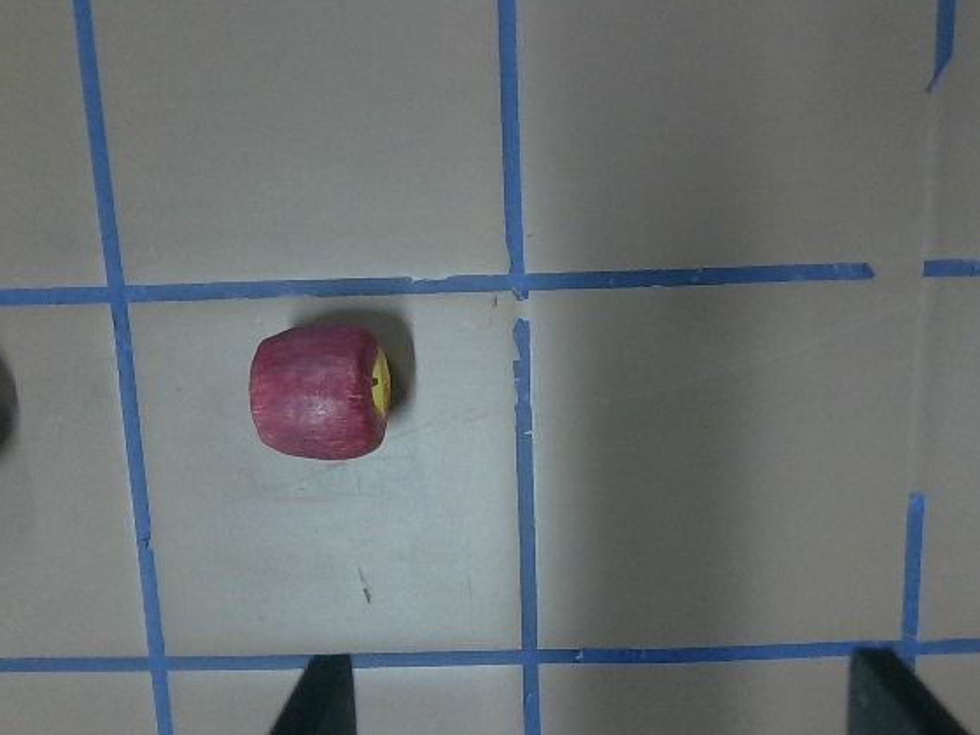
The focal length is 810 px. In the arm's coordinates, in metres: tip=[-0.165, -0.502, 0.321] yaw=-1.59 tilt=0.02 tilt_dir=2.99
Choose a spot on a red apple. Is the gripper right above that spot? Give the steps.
Red apple: at (326, 391)
Where the gripper would land: (559, 398)
Gap right in the image ≈ -0.122 m
Gap up in the image ≈ 0.016 m
Image right, in the arm's axes = (cos(yaw), sin(yaw)) = (cos(-1.59), sin(-1.59)) = (-0.019, -1.000)
Image up, in the arm's axes = (-sin(yaw), cos(yaw)) = (1.000, -0.019)
Move = gap right · image right + gap up · image up = -0.122 · (-0.019, -1.000) + 0.016 · (1.000, -0.019) = (0.018, 0.122) m
Goal = tip + move = (-0.165, -0.502) + (0.018, 0.122) = (-0.147, -0.380) m
Length of the move = √(0.018² + 0.122²) = 0.123 m
Lined up (within 0.02 m)? 0.123 ≥ 0.02, so no
